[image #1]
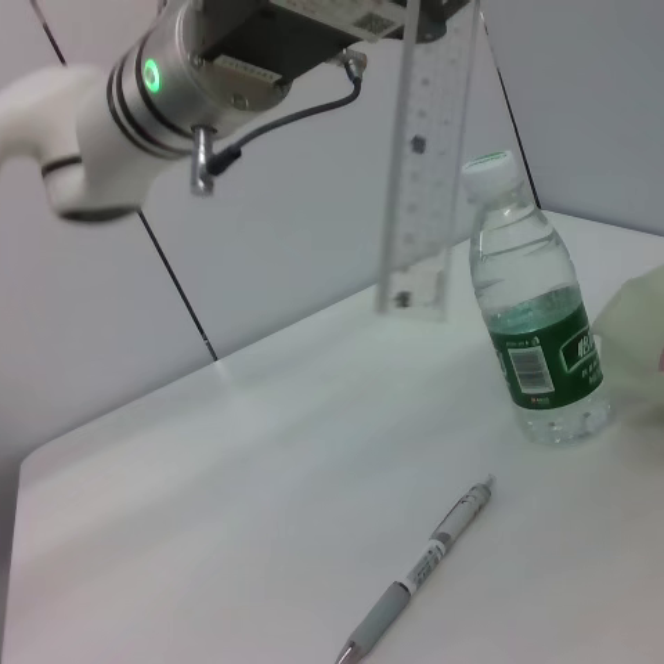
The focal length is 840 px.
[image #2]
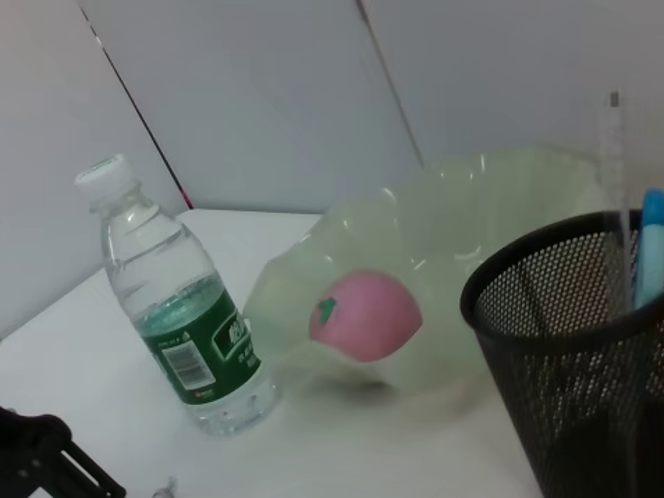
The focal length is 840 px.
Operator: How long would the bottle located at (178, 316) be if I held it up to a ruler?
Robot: 17.9cm
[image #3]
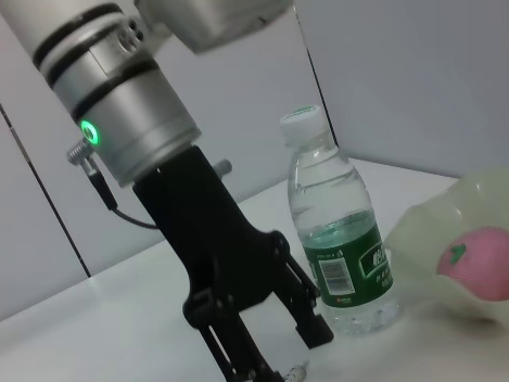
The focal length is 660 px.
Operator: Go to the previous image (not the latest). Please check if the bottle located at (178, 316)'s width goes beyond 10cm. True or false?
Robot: false
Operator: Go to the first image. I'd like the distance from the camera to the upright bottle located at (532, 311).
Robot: 47.7cm
